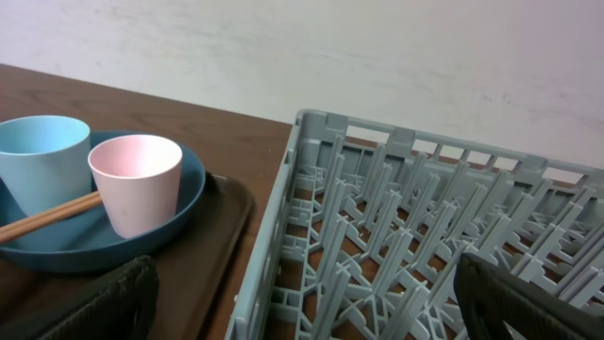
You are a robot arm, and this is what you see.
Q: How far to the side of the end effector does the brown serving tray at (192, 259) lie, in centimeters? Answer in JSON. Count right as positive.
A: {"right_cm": -10.4}
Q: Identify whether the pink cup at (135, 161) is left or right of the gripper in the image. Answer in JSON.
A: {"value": "left"}
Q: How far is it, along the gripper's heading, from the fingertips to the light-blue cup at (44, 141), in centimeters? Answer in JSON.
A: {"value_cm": 20.9}
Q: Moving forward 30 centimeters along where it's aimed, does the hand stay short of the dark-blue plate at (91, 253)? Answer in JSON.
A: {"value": false}
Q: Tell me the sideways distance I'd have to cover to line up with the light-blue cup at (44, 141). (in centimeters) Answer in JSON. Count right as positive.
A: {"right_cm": -25.2}
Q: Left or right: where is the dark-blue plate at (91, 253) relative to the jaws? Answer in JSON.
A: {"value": "left"}
